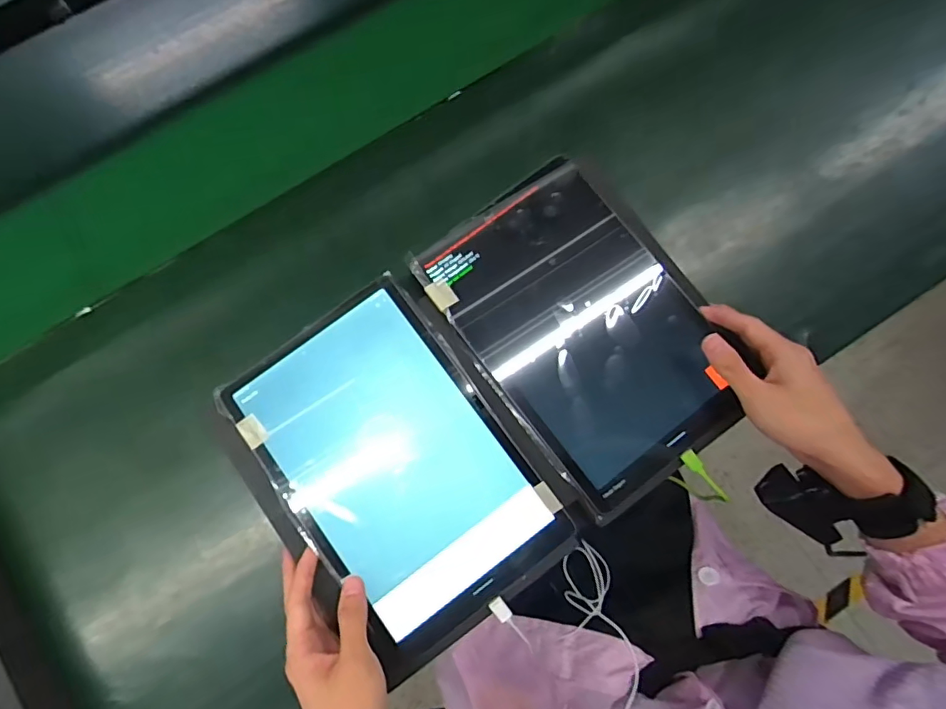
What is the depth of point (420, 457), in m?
0.39
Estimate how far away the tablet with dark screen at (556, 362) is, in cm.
41.0
